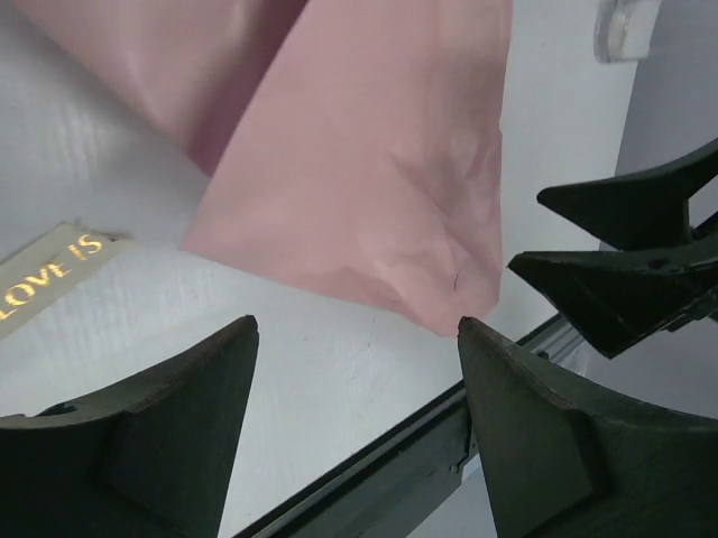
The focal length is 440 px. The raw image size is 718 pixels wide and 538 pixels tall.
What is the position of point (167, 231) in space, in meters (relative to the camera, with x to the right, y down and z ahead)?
(-0.096, -0.025, 0.224)

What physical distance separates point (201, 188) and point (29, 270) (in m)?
0.083

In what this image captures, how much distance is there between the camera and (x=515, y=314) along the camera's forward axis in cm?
54.7

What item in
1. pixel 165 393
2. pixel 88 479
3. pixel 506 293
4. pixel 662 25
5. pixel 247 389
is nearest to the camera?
pixel 88 479

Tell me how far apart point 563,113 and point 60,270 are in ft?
1.616

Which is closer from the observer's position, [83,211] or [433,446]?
[83,211]

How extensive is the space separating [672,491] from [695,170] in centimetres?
30.4

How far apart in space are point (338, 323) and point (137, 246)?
0.156m

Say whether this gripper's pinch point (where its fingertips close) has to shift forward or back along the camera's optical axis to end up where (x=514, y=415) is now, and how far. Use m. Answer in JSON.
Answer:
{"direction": "back", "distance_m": 0.052}

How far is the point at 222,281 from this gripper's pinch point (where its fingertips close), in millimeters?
131

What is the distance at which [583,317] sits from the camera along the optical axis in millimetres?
268

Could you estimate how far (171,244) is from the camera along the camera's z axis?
0.745ft

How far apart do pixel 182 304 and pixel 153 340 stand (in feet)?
0.078

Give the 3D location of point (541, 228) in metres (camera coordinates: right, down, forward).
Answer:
(0.217, -0.063, 0.527)

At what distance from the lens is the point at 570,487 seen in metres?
0.072

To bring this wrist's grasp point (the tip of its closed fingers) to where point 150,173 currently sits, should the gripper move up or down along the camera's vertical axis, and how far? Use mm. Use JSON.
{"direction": "up", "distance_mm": 68}

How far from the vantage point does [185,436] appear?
0.092 metres

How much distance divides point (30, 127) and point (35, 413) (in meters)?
0.128

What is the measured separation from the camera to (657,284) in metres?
0.229

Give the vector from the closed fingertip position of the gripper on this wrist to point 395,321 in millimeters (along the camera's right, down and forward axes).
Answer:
(32, 17, 229)

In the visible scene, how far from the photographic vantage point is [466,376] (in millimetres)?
143

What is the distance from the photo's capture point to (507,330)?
0.545m

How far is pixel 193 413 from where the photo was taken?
9.6cm

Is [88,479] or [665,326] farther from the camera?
[665,326]

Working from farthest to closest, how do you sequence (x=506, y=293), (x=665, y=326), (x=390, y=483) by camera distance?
(x=506, y=293) → (x=390, y=483) → (x=665, y=326)

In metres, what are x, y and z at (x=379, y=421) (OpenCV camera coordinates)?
(0.019, 0.129, 0.407)

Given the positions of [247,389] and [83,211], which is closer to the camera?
[247,389]
